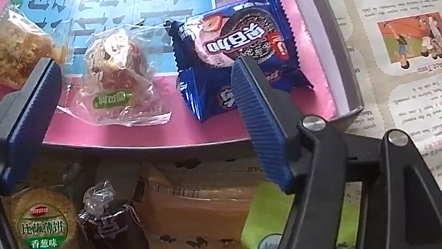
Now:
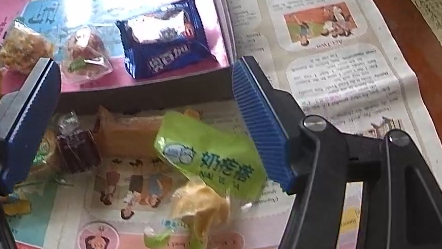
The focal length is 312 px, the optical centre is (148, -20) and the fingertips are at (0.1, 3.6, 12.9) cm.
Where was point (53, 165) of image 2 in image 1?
out of view
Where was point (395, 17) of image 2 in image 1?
out of view
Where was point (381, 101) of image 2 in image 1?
out of view
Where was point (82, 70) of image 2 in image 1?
[118, 107]
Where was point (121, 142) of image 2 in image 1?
[178, 221]
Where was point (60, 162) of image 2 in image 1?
out of view
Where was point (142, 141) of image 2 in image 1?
[212, 222]
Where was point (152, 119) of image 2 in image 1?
[235, 193]
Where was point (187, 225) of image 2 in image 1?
out of view
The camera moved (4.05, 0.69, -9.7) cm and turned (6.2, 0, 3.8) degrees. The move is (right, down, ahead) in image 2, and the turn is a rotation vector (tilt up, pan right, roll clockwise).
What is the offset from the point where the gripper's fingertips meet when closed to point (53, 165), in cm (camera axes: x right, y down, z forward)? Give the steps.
Match in image 1: out of view, so can't triangulate
Depth ≈ 17.9 cm
Right of the camera ≈ -6.5 cm
Down from the camera ≈ 12.7 cm
Offset = (right, down, depth) - fingertips = (-6.5, 12.7, 17.9) - (0.1, 3.6, 12.9) = (-6.6, 9.1, 5.0) cm
Would the fingertips close on that exact spot? no
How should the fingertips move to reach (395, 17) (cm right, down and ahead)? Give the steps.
Match in image 1: out of view, so can't triangulate
Depth ≈ 22.8 cm
Right of the camera ≈ 23.5 cm
Down from the camera ≈ 3.5 cm
Offset = (right, down, depth) - fingertips = (23.5, 3.5, 22.8) - (0.1, 3.6, 12.9) = (23.4, -0.1, 9.9) cm
Would the fingertips close on that exact spot? no
